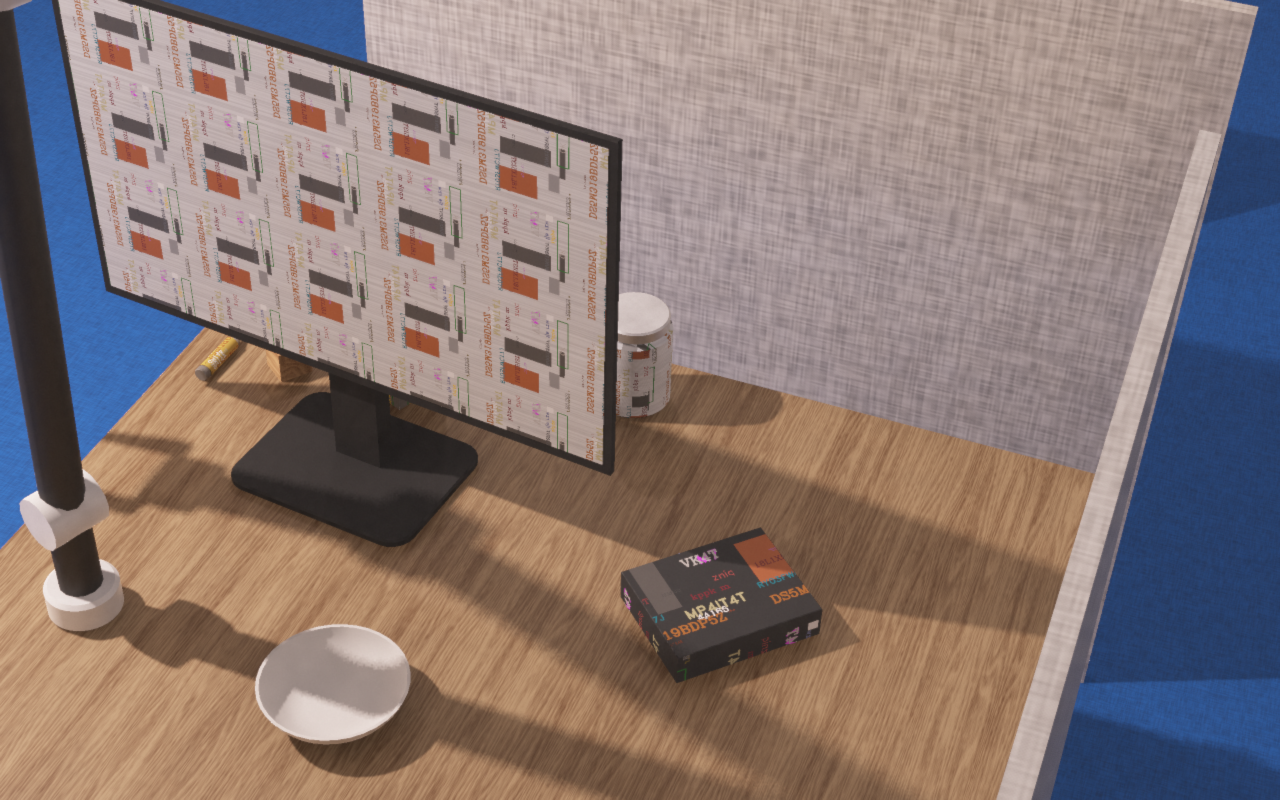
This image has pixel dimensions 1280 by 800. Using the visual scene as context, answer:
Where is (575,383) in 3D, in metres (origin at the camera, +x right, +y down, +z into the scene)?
(-0.060, -0.015, 1.801)

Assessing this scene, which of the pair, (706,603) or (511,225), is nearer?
(511,225)

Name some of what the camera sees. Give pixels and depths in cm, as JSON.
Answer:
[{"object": "monitor", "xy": [354, 249], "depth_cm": 183.7}, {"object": "box", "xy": [720, 604], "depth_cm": 185.2}]

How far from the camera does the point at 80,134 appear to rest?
192.8 centimetres

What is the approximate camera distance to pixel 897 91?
221.6 cm

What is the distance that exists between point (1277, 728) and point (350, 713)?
4.639 ft

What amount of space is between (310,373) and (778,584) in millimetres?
613

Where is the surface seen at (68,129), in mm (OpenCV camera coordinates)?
(-1086, -514, 3679)

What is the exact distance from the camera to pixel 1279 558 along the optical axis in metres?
2.869

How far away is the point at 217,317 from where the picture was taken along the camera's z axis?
1.992 meters

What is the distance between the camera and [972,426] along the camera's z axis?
8.101ft

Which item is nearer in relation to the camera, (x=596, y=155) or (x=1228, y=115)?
(x=596, y=155)

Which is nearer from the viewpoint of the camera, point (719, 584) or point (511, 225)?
point (511, 225)

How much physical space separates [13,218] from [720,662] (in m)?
0.755

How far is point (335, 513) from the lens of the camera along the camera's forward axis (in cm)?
197.2

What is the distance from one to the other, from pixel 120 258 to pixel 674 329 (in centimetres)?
79.9

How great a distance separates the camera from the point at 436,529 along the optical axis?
1.972m

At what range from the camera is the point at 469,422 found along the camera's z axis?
1.904 metres
